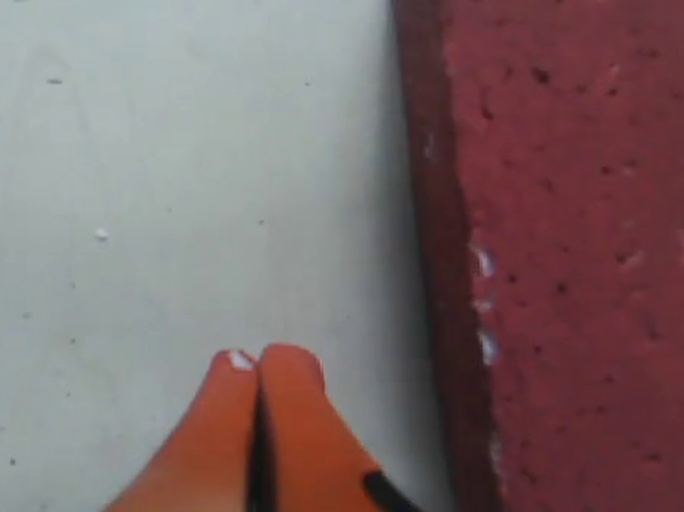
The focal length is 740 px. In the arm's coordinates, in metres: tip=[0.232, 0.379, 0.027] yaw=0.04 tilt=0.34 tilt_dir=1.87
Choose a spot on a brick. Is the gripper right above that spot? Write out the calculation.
Brick: pixel (573, 12)
Where the gripper would land: (275, 353)
Error right in the image ≈ 0.045 m
Error up in the image ≈ 0.061 m
Image right, in the arm's axes = (cos(yaw), sin(yaw)) = (cos(0.04), sin(0.04)) = (0.999, 0.040)
Image up, in the arm's axes = (-sin(yaw), cos(yaw)) = (-0.040, 0.999)
Move = error right × image right + error up × image up = 0.045 × (0.999, 0.040) + 0.061 × (-0.040, 0.999) = (0.043, 0.063) m
New position = tip + move = (0.232, 0.379) + (0.043, 0.063) = (0.275, 0.442) m
Distance to move = √(0.043² + 0.063²) = 0.076 m
Lined up (within 0.02 m)? 0.076 ≥ 0.02, so no
